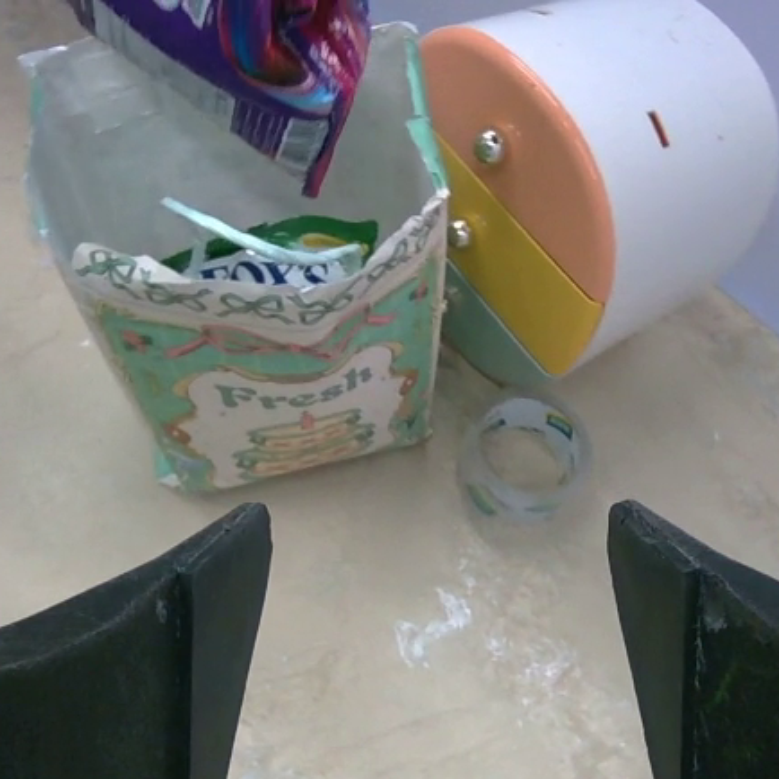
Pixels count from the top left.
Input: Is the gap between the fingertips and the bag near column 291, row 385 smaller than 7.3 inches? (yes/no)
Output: no
